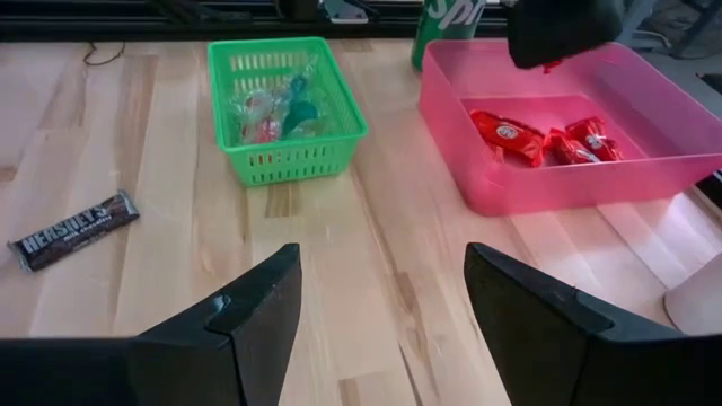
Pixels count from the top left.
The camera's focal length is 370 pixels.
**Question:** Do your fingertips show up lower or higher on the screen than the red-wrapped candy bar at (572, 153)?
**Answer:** Lower.

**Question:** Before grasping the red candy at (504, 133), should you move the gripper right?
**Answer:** Yes.

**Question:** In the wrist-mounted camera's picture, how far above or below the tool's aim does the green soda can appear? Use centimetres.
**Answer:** up by 10.0

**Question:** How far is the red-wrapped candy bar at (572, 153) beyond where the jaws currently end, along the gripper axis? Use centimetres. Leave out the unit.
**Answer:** 25.9

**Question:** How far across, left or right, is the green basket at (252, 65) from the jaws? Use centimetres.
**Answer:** left by 11.7

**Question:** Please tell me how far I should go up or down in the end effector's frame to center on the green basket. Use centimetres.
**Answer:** up by 5.3

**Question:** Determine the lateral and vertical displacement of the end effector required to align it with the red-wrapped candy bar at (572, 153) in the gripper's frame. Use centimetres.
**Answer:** right by 20.0, down by 2.8

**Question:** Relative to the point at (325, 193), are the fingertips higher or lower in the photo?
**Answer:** Lower.

